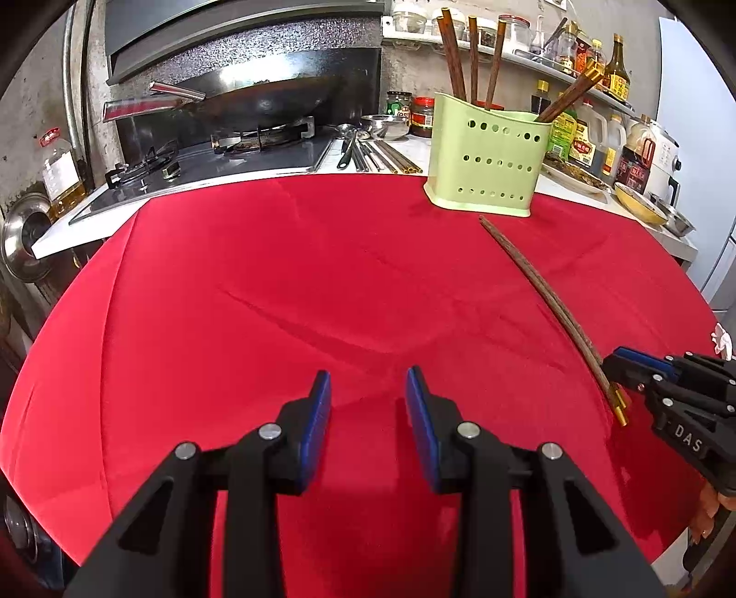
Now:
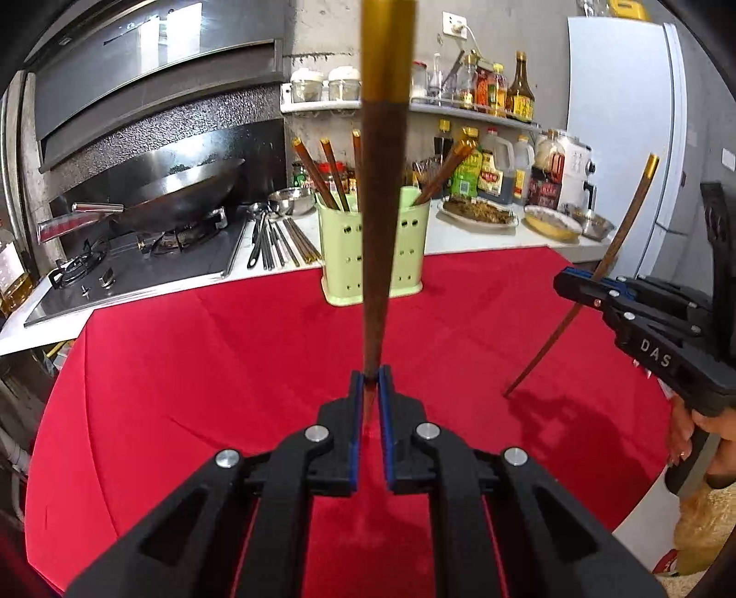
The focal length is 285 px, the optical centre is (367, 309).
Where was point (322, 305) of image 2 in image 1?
[427, 205]
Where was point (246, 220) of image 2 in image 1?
[333, 138]
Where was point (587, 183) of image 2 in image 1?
[672, 178]
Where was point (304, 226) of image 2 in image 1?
[398, 147]
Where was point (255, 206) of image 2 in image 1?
[344, 126]
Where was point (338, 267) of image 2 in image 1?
[454, 165]
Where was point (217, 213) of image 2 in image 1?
[304, 122]
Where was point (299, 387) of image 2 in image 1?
[403, 273]
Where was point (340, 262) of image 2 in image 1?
[457, 160]
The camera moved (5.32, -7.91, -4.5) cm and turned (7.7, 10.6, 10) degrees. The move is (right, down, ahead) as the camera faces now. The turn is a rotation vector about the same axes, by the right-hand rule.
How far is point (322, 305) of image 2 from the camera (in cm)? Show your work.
In image 1: (427, 205)
Lens distortion: too large to triangulate
Depth ≈ 38.3 cm
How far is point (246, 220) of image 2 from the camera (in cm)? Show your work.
In image 1: (333, 138)
Lens distortion: too large to triangulate
Depth ≈ 65.4 cm
